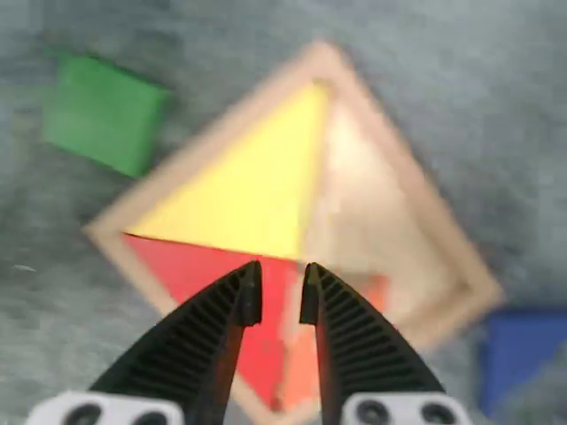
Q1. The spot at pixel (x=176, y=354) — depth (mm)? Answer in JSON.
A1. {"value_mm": 88}

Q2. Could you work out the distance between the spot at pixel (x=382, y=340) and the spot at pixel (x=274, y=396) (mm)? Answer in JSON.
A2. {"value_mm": 102}

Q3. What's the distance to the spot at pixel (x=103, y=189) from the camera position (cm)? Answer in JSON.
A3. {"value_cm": 16.3}

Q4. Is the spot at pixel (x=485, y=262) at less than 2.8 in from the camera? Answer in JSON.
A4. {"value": false}

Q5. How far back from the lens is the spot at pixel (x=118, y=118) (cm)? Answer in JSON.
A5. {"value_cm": 15.1}

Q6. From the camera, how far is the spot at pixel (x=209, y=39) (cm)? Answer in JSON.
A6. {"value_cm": 15.2}

